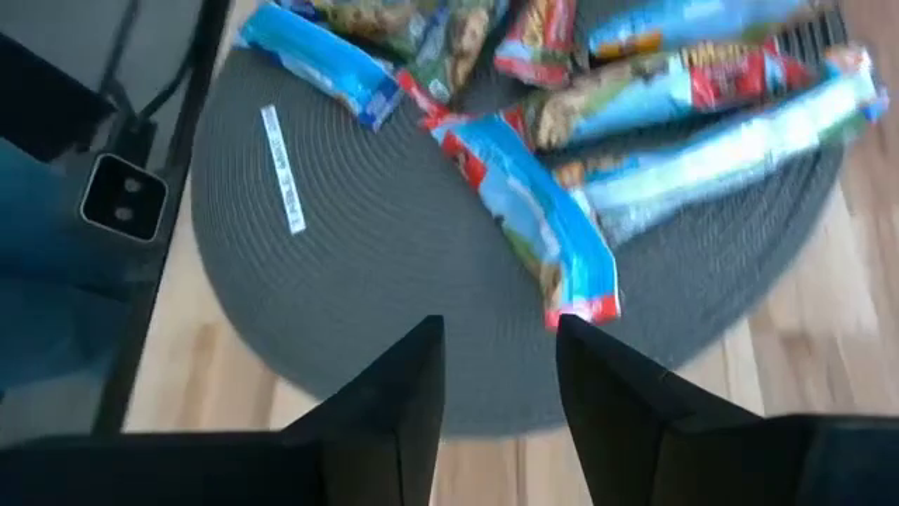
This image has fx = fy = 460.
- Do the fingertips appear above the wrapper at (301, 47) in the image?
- no
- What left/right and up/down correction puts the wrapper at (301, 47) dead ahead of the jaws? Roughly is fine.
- left: 107 mm, up: 77 mm
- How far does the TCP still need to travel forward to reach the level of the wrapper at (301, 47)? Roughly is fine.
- 211 mm
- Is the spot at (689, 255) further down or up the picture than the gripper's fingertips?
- up
